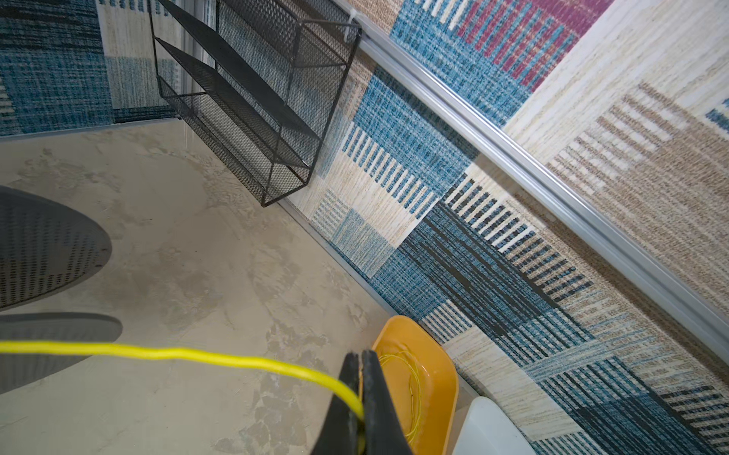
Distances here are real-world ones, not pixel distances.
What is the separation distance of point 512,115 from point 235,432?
1.780 ft

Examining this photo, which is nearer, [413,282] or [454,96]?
[454,96]

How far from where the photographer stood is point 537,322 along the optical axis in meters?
0.452

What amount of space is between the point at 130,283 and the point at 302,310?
263mm

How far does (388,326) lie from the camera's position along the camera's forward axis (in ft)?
1.573

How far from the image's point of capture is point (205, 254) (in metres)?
0.458

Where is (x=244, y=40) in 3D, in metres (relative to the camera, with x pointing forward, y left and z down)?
(0.542, 0.246, -0.366)

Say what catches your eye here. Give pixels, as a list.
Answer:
- yellow cable (158,352)

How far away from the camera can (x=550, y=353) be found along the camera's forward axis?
0.458 m

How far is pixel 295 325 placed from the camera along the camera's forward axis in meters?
0.456

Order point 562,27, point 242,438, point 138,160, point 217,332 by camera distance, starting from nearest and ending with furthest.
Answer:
point 562,27 → point 242,438 → point 217,332 → point 138,160

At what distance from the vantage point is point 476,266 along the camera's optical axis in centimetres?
47.2

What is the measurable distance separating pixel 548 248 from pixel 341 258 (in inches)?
15.84

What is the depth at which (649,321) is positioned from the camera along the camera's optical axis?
36.5 centimetres

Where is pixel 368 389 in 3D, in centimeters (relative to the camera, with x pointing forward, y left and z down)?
(7.4, -0.2, 4.5)

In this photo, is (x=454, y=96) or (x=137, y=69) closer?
(x=454, y=96)

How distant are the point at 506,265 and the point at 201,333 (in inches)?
19.69

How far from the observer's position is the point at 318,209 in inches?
24.14
